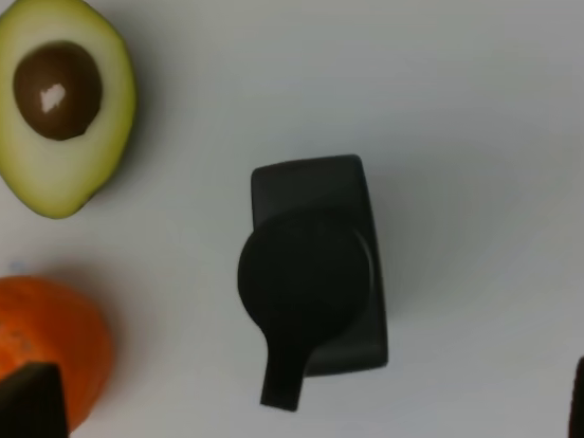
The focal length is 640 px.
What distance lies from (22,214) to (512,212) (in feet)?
0.731

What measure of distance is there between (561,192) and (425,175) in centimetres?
5.8

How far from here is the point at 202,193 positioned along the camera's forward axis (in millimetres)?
294

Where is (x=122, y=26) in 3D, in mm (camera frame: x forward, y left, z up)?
(303, 79, 89)

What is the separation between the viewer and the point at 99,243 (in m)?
0.297

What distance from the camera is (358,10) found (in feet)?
0.958

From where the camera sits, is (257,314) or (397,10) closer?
(257,314)

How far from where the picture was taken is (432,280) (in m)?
0.280

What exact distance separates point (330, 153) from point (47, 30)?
0.128m

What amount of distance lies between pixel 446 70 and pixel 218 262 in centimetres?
13.4

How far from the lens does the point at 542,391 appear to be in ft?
0.891

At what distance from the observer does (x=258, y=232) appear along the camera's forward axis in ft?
0.502

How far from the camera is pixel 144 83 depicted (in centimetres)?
30.0

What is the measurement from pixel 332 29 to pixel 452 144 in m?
0.075

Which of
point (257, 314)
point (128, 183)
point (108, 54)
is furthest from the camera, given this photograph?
point (128, 183)

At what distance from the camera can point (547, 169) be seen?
27.8cm

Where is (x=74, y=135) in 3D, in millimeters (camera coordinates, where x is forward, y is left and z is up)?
(266, 89, 34)

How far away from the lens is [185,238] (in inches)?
11.54

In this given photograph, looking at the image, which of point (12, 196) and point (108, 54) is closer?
point (108, 54)

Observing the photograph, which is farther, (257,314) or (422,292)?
(422,292)

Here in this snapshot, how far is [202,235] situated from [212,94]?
65 mm

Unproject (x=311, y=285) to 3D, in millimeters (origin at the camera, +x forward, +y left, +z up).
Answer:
(148, -5, -15)

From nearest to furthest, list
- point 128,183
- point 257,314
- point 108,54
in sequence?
point 257,314
point 108,54
point 128,183
